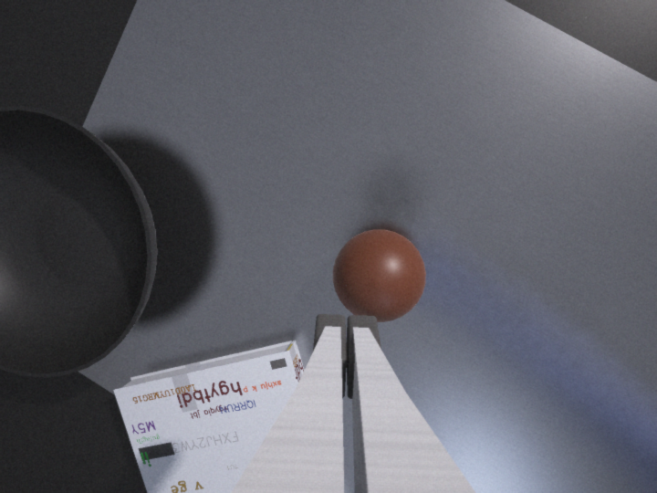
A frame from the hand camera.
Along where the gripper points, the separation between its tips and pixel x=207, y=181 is 7.9 in.
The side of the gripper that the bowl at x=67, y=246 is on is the left.
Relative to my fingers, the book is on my left.
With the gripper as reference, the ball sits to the right.
